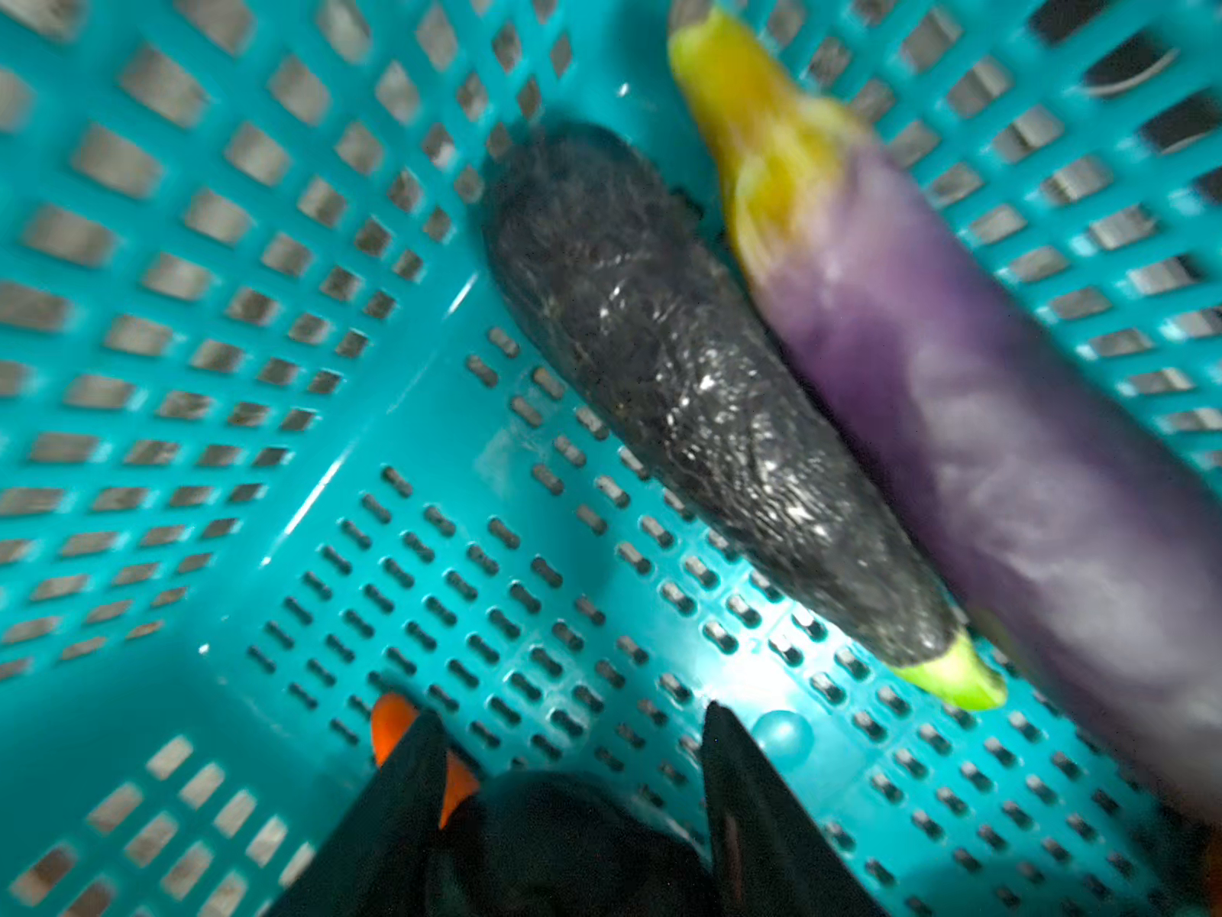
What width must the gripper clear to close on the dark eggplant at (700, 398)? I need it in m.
0.033 m.

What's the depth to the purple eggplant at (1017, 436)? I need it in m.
0.092 m.

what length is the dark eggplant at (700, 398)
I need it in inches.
4.9 in.

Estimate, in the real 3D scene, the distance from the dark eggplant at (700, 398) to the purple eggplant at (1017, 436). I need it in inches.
2.2 in.

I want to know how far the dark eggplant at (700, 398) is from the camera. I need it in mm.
96 mm.

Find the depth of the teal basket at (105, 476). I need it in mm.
89 mm.

